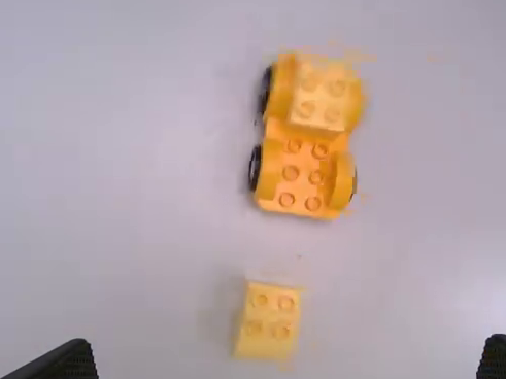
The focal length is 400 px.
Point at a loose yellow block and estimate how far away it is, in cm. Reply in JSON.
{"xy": [270, 321], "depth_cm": 23.1}
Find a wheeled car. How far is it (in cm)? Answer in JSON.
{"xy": [304, 160], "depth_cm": 23.8}
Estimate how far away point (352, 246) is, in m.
0.265
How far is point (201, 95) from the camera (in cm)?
24.6
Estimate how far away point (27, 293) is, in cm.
22.1
